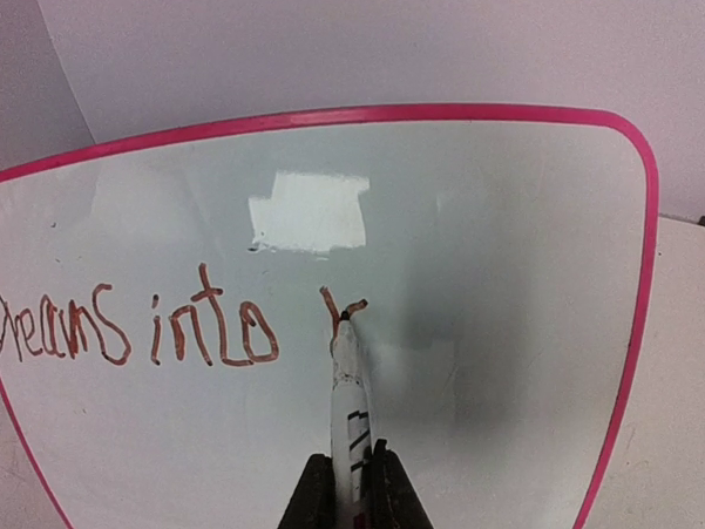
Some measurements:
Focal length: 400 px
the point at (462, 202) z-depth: 138 millimeters
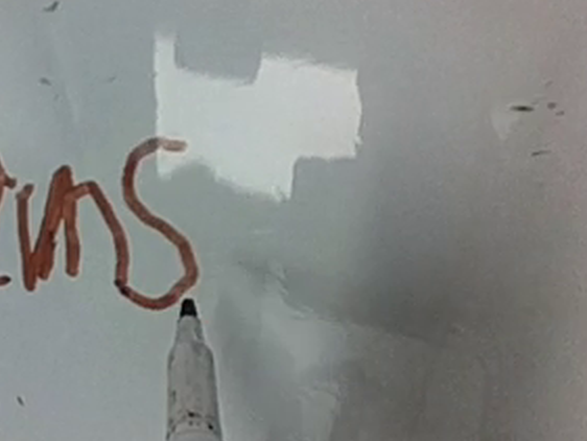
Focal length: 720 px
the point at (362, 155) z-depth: 154 millimeters
